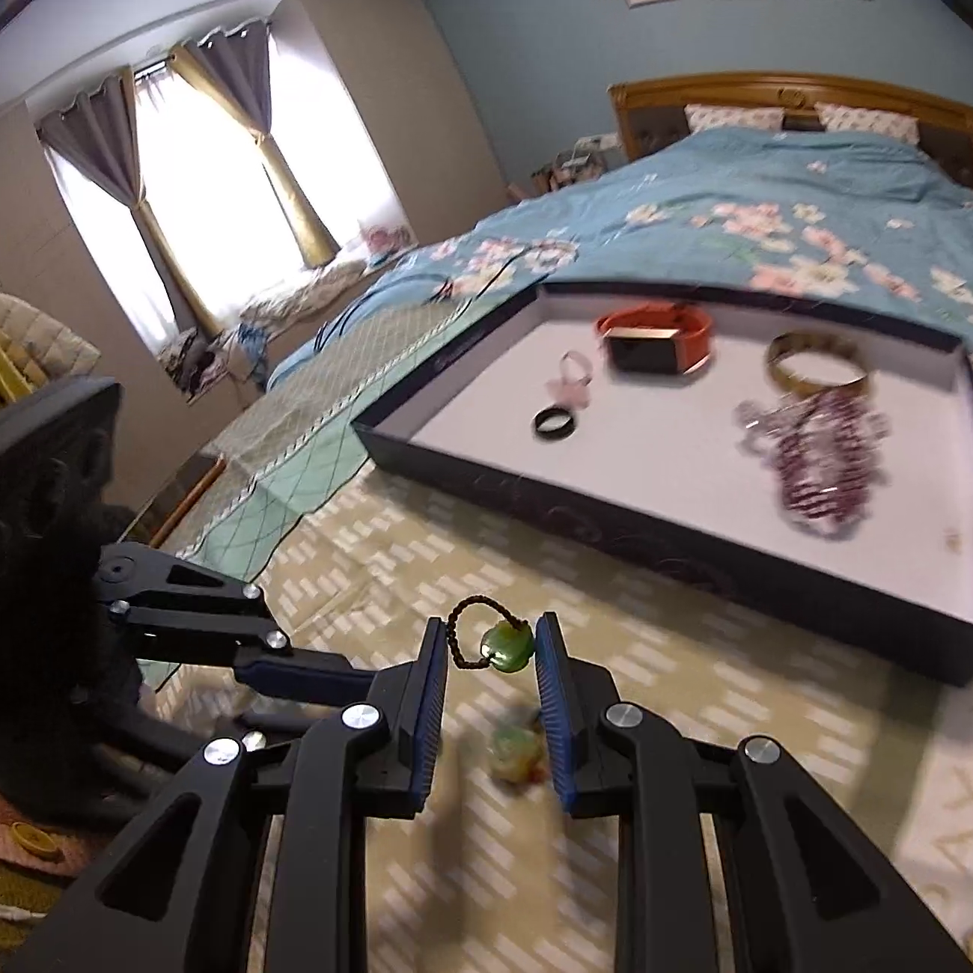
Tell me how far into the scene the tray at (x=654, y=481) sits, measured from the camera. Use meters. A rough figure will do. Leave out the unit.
0.18

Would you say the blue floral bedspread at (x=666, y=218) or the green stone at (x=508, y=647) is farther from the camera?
blue floral bedspread

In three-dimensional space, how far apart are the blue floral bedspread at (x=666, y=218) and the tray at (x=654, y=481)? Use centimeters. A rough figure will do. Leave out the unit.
63

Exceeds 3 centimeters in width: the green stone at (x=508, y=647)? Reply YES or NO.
NO.

